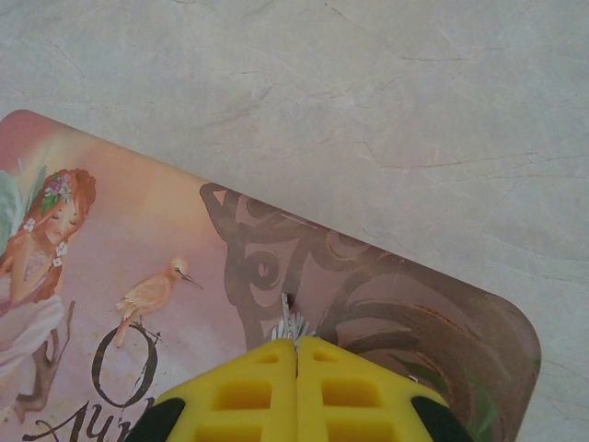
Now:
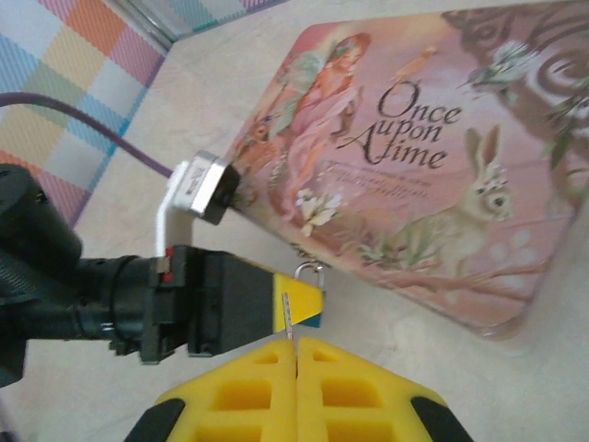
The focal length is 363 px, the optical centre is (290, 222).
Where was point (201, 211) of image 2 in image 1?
out of view
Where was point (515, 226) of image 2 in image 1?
out of view
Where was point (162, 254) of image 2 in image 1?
out of view
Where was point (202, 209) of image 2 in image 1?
out of view
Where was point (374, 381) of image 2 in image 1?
on the gripper
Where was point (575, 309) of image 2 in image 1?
out of view
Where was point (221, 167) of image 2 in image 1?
out of view
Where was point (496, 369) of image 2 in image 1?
out of view
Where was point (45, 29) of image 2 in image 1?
out of view
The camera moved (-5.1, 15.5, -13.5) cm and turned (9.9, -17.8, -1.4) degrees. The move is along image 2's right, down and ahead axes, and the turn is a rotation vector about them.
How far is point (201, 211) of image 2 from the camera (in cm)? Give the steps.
In image 1: out of view, so can't triangulate
Estimated depth: about 22.7 cm
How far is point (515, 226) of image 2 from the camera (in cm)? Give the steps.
In image 1: out of view, so can't triangulate
Estimated depth: about 16.6 cm
